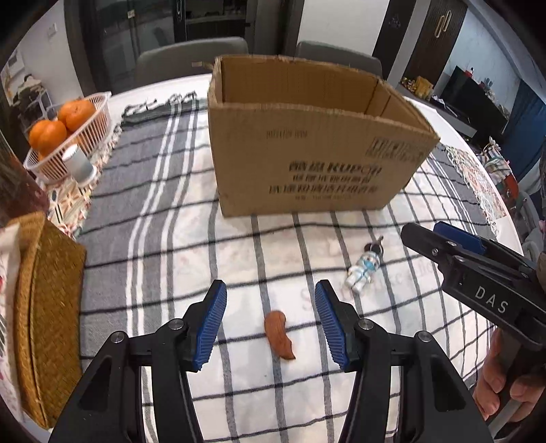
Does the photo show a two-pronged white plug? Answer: No.
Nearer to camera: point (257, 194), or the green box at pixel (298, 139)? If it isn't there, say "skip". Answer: skip
Locate the open cardboard box with one point. If it isn't there, say "skip". Answer: (307, 147)
